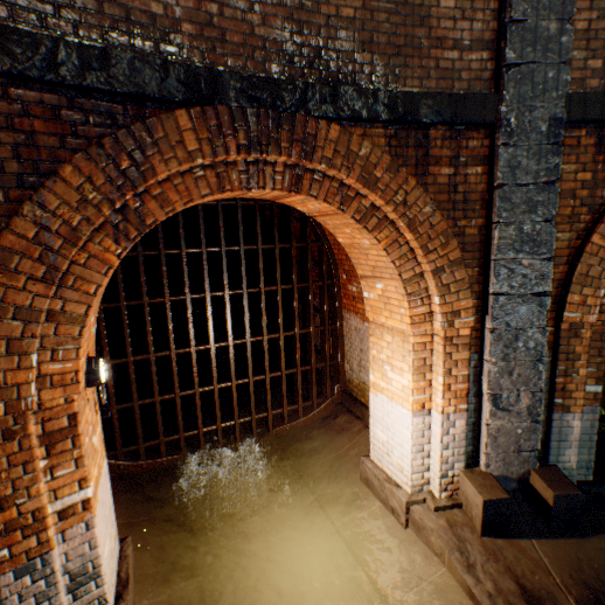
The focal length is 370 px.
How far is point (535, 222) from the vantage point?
12.6 feet

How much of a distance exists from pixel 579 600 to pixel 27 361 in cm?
516

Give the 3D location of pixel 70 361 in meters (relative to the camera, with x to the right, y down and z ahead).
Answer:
(-1.73, 0.44, 2.91)

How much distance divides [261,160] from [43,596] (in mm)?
3795

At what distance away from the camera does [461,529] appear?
13.6ft

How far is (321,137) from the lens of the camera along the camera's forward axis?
3.38 m

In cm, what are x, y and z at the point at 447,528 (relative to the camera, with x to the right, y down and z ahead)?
(165, 253, 417)

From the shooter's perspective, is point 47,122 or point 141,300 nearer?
point 47,122

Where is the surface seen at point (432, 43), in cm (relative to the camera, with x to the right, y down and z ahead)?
(130, -257, 359)

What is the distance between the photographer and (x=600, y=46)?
364 cm

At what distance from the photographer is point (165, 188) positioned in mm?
3064

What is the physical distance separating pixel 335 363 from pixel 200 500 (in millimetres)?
3237

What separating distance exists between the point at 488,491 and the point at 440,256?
2662 mm

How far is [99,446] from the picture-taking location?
3674 millimetres

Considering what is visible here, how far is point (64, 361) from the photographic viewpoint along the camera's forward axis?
9.45 ft

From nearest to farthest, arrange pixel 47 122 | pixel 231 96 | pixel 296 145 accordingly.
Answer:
1. pixel 47 122
2. pixel 231 96
3. pixel 296 145

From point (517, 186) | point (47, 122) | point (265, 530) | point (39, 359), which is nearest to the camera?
point (47, 122)

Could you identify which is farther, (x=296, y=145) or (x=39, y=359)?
(x=296, y=145)

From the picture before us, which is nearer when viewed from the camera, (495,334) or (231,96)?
(231,96)

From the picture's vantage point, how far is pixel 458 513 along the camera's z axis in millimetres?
4366

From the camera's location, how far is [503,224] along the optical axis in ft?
12.6

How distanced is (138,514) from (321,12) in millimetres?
6197

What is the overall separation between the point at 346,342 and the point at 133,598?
4625 mm
